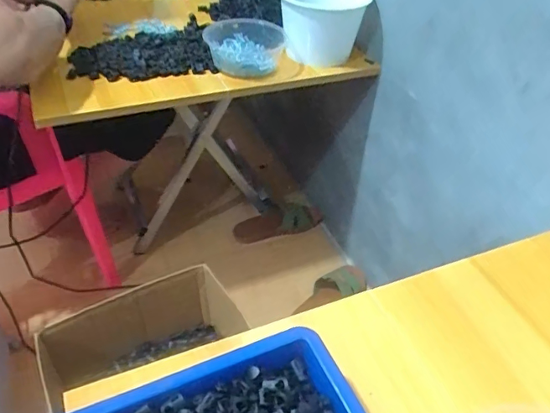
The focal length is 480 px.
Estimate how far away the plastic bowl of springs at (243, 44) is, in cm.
85.2
